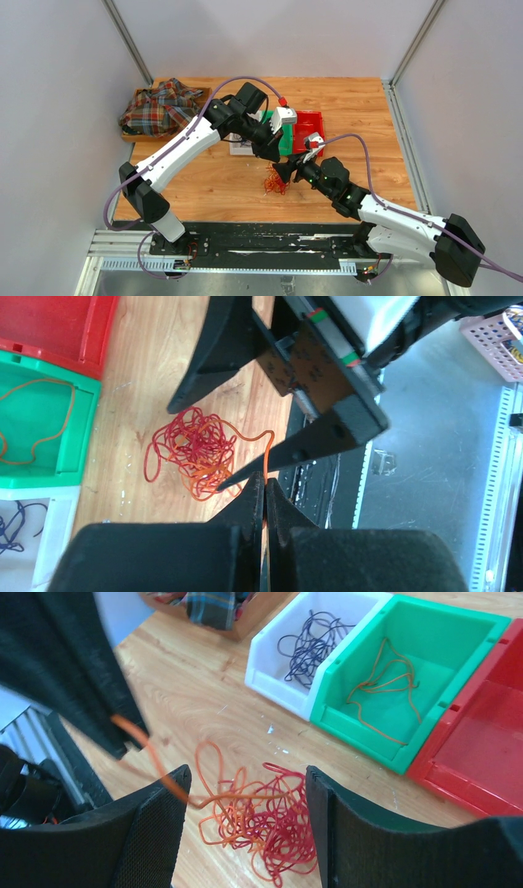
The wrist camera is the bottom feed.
> What's the camera's distance to the red bin at column 487, row 759 (centimetres)?
27.2 cm
> how far is the red bin at column 487, row 759 off the gripper centerline, left or right (centimetres)?
24.3 cm to the right
